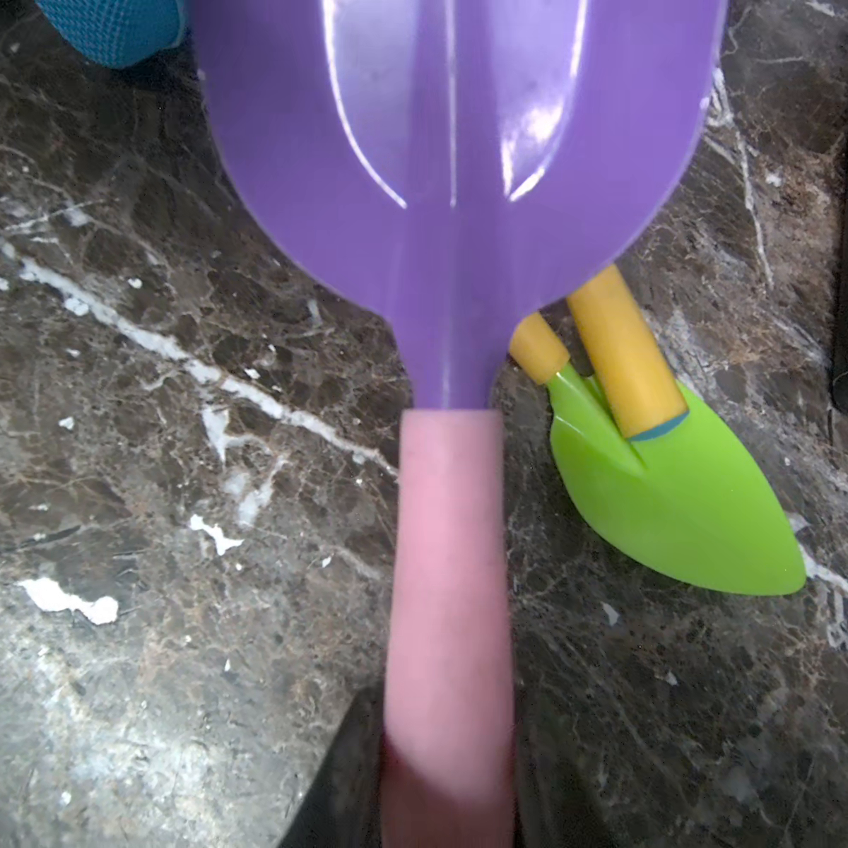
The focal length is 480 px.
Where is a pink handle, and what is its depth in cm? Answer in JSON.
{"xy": [451, 684], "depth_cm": 7.0}
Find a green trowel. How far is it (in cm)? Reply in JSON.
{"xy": [668, 487], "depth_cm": 18.8}
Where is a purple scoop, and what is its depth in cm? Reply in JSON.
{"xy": [550, 92], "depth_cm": 7.8}
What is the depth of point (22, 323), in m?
0.169
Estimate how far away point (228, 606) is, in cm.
15.7
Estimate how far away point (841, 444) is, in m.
0.214
